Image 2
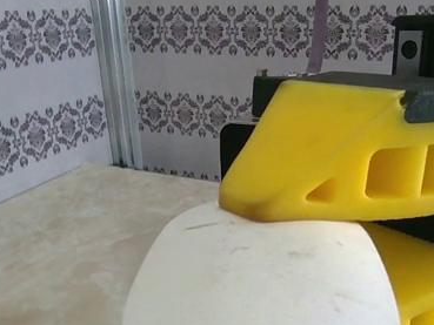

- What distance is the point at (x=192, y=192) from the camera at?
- 64.1 centimeters
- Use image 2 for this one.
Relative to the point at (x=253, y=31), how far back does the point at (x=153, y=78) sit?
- 10.5 centimeters
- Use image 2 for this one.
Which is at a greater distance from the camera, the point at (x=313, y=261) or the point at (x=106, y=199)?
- The point at (x=106, y=199)
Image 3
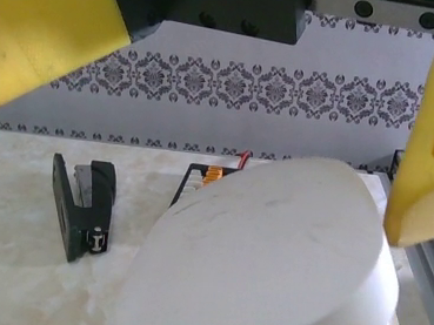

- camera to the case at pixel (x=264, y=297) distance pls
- 5.8 centimeters
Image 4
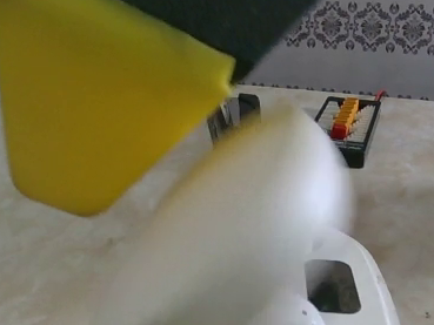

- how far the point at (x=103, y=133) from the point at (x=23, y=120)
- 1.1 centimeters
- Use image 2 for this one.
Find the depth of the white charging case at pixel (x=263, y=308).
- 6.2 centimeters
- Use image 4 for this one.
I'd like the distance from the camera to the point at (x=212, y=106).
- 6.4 centimeters
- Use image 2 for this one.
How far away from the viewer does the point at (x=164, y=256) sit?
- 7.5 centimeters
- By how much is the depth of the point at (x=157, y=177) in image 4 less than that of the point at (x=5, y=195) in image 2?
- 17.7 centimeters
